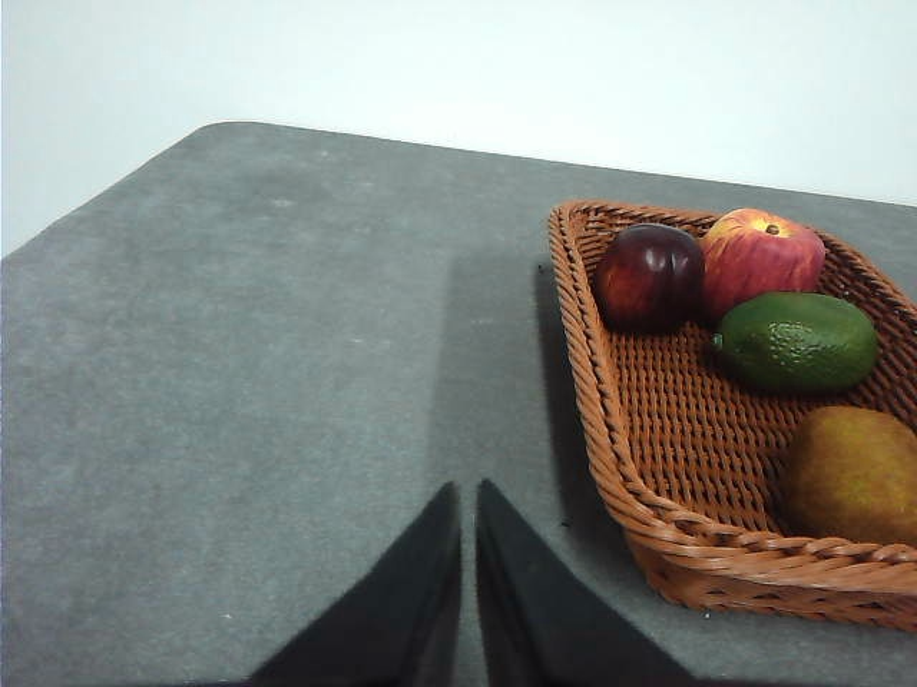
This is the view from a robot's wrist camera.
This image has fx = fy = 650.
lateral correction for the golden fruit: Right
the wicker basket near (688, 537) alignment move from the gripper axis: Right: 64 millimeters; down: 51 millimeters
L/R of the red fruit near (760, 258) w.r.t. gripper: Right
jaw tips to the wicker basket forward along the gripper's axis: 57 millimeters
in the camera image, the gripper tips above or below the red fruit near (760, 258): Below
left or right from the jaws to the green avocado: Right
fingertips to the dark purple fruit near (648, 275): 267 millimeters
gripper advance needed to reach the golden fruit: 103 millimeters
